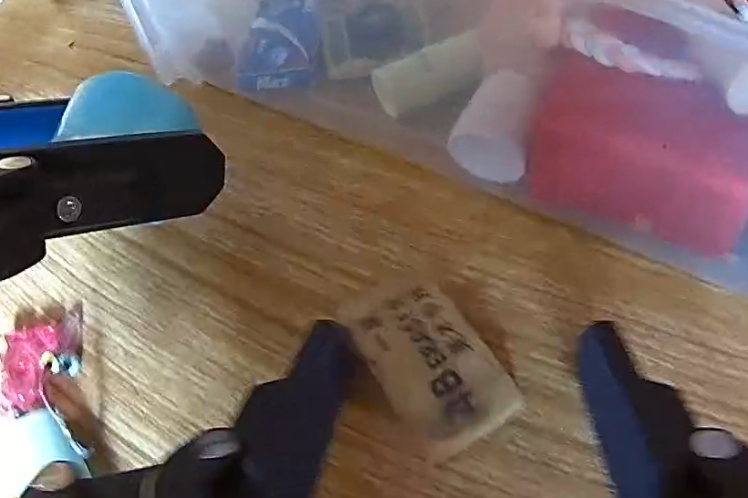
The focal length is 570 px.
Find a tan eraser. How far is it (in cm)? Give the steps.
Pixel: (438, 368)
Edge pixels: (382, 392), (480, 335)
Size in the image = √((480 - 382)² + (392 - 335)²) = 113 px
Actual size ≈ 2.5 cm
Distance = focal length · actual size / size in the image = 570 · 2.5 / 113 = 12.6 cm
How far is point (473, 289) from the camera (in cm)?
13.8
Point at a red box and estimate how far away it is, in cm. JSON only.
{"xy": [638, 158], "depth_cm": 11.4}
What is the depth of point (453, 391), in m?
0.12
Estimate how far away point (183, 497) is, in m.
0.06
